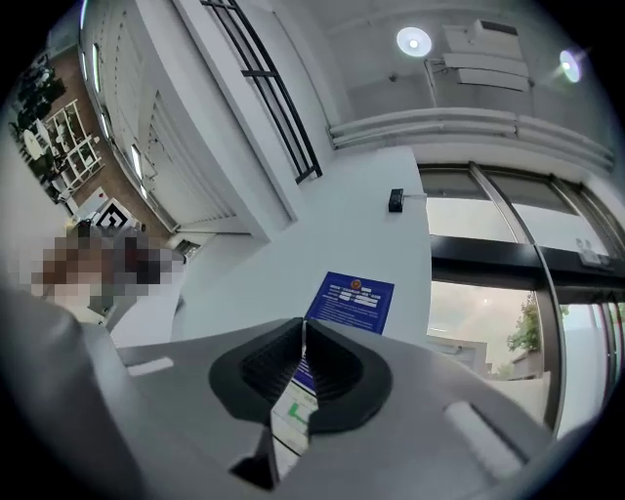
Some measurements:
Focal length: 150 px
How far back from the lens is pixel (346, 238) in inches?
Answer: That's 32 in.
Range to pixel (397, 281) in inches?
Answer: Depth: 20 in.
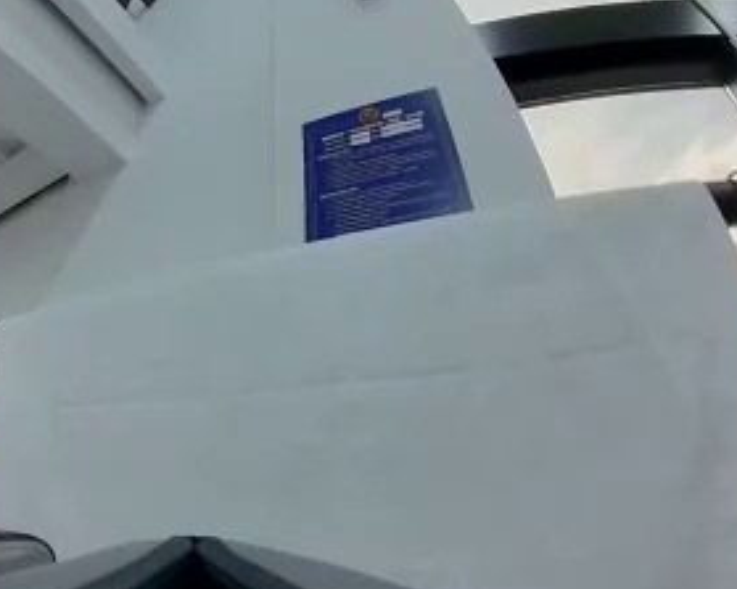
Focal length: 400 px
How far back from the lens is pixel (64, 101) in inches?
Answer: That's 34 in.
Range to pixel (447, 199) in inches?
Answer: Depth: 29 in.
